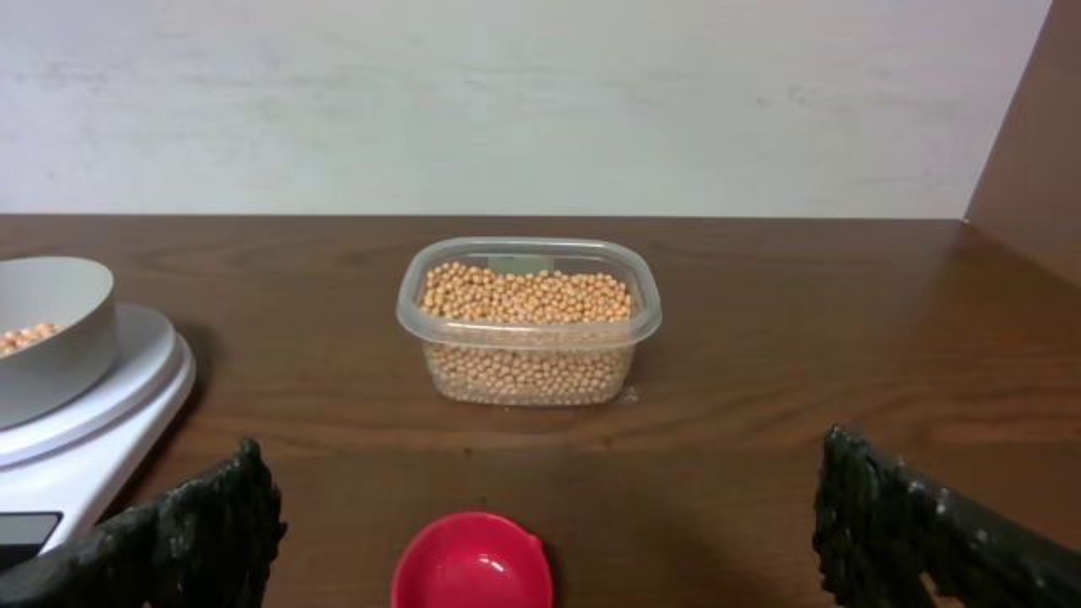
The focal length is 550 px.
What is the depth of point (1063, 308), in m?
0.475
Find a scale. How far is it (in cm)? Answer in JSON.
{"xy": [73, 453], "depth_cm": 28.0}
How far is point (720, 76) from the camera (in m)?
0.553
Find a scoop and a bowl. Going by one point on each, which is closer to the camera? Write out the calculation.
Scoop: at (470, 564), depth ≈ 23.8 cm
Bowl: at (54, 287), depth ≈ 32.7 cm
Compare the depths: 23.8 < 32.7
Closer to the camera: scoop
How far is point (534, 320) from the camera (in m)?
0.358
